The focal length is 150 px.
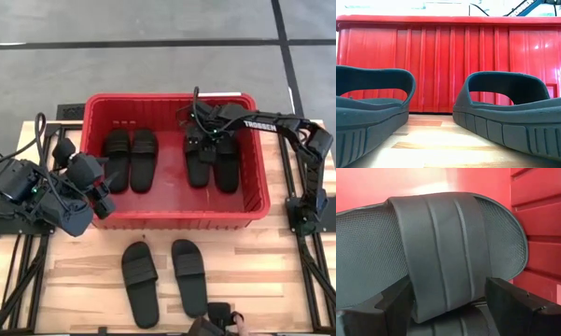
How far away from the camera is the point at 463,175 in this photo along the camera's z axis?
153mm

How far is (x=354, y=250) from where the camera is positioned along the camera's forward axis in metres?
0.108

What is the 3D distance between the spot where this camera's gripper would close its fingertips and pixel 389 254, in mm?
48

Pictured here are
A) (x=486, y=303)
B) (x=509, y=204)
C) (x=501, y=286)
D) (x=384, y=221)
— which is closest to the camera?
(x=501, y=286)

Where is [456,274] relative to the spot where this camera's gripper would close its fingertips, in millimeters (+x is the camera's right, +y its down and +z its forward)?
(5, -4, -7)

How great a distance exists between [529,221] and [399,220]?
0.117 metres

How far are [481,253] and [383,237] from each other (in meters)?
0.072

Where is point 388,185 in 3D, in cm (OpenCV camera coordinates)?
(-5.6, -6.3, 13.6)

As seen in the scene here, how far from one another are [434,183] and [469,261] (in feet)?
0.288

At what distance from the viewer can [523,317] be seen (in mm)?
67

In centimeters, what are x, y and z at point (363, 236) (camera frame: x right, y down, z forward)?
(-6.4, -1.1, 10.7)

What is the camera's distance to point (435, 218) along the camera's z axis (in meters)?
0.094

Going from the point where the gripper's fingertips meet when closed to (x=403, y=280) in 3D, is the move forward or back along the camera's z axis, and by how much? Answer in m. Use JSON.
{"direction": "back", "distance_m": 0.021}

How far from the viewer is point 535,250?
142 mm

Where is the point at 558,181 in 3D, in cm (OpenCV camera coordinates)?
(7.8, -5.1, 11.6)

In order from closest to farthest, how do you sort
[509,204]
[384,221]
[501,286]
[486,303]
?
[501,286] < [384,221] < [486,303] < [509,204]

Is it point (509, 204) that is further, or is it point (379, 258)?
point (509, 204)

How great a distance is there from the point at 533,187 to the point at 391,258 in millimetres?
133

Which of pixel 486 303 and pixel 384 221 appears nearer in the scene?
pixel 384 221

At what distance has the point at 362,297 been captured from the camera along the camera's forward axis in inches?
4.43

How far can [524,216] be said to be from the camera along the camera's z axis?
0.149m

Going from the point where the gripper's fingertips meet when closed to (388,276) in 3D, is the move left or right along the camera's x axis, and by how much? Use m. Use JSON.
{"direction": "left", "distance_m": 0.048}

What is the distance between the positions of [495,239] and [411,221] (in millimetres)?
77

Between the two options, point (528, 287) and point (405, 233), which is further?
point (528, 287)

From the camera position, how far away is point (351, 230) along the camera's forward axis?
0.105 meters

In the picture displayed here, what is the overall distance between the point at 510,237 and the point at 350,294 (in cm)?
13.9

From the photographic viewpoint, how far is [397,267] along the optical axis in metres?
0.114
